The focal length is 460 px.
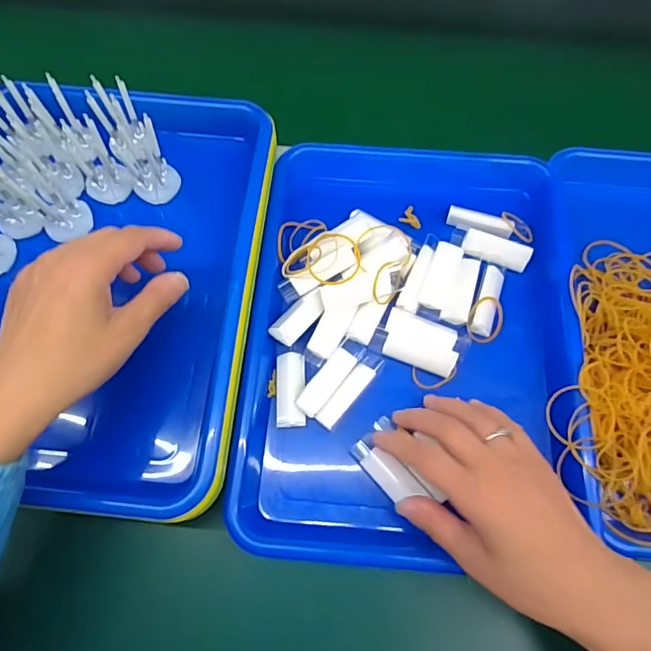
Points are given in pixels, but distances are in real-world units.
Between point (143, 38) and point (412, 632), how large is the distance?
1.689m

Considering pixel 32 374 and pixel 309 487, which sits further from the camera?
pixel 309 487

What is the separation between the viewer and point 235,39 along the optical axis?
5.459 ft

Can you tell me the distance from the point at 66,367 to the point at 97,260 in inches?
2.42

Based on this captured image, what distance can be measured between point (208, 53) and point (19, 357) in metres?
1.704

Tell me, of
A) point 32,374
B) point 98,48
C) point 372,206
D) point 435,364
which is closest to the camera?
point 32,374

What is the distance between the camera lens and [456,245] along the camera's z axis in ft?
1.305

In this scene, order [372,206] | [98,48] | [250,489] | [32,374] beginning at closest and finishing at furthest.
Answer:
[32,374] → [250,489] → [372,206] → [98,48]

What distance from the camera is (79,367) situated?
250 millimetres

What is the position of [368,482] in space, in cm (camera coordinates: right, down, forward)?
(3.1, 11.3, 33.5)

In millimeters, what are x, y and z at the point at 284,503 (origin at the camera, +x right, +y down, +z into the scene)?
(-29, 128, 331)

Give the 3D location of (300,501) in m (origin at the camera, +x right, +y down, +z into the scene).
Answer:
(-0.018, 0.126, 0.332)

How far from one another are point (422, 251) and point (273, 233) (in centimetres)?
12.4

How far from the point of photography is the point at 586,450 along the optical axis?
1.045 ft

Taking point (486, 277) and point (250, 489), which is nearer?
point (250, 489)

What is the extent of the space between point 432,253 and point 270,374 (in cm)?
16.5

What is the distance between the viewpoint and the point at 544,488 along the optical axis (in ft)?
0.902

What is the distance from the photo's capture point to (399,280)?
0.378 m

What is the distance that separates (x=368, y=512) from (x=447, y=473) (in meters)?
0.080

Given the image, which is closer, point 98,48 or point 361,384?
point 361,384

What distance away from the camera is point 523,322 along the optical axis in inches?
15.01

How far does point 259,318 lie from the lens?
355 millimetres

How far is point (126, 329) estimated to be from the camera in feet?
0.898
